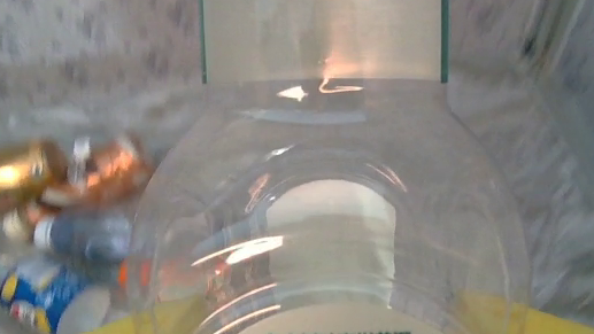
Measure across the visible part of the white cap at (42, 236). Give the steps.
True size ~ 3.0 cm
Edge pixels: (41, 248), (44, 218)
Size in pixels = sqrt((44 - 41)**2 + (248 - 218)**2) = 30 px
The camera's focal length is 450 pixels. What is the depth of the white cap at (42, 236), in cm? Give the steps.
Depth = focal length * true size / size in pixels = 450 * 3.0 / 30 = 45.0 cm
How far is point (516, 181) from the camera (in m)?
0.497
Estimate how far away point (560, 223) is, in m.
0.464
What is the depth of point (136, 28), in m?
0.572
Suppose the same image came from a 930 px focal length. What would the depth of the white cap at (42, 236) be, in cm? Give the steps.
Depth = focal length * true size / size in pixels = 930 * 3.0 / 30 = 93.0 cm
